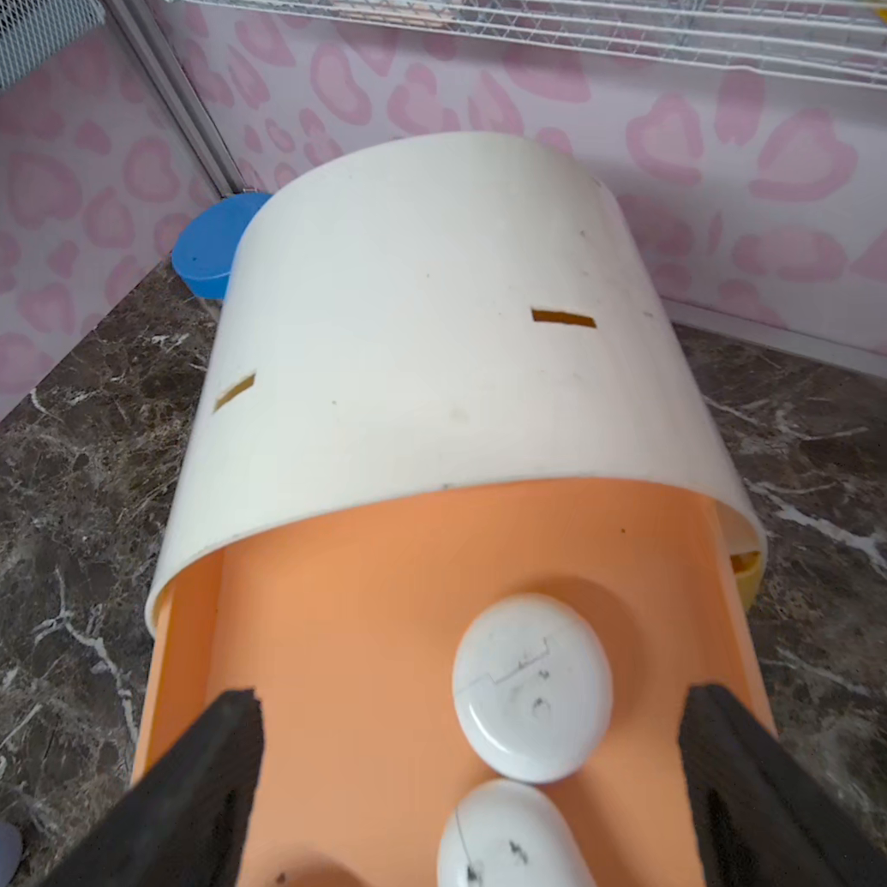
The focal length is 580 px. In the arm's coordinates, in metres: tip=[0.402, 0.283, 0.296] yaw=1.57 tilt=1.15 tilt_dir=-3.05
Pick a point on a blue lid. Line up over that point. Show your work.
Blue lid: pixel (203, 255)
Spot straight below the gripper: (525, 795)
Error right in the picture ≈ -0.157 m
Error up in the picture ≈ 0.229 m
Picture right, in the arm's axes = (cos(yaw), sin(yaw)) = (cos(1.57), sin(1.57)) = (0.001, 1.000)
Picture up, in the arm's axes = (-sin(yaw), cos(yaw)) = (-1.000, 0.001)
Move = error right × picture right + error up × picture up = -0.157 × (0.001, 1.000) + 0.229 × (-1.000, 0.001) = (-0.229, -0.157) m
New position = tip + move = (0.402, 0.283) + (-0.229, -0.157) = (0.173, 0.126) m
Length of the move = √((-0.229)² + (-0.157)²) = 0.278 m
Lined up to begin with (within 0.02 m)? 0.278 ≥ 0.02, so no
